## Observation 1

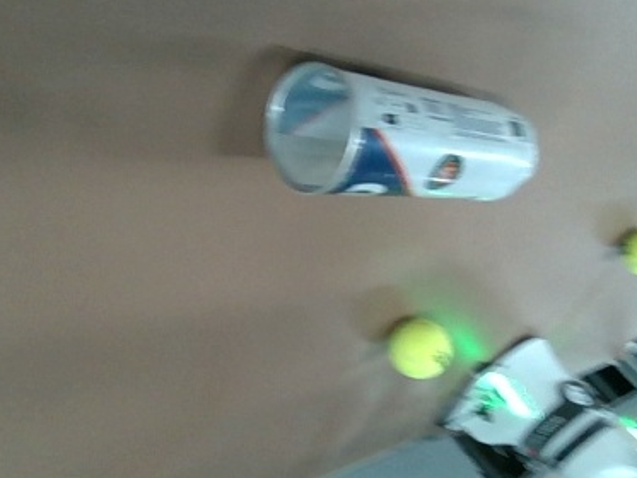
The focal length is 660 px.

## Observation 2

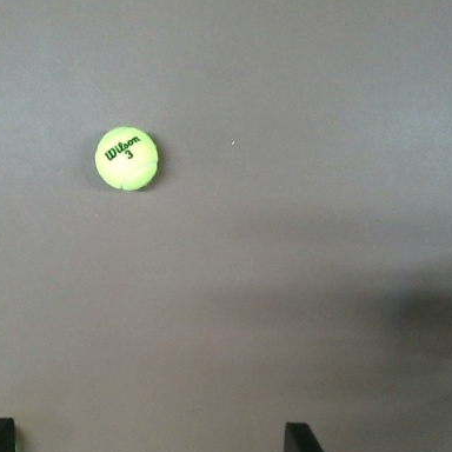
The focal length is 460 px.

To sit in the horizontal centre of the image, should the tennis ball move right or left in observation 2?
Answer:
Right.
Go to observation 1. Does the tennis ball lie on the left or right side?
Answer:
Right.
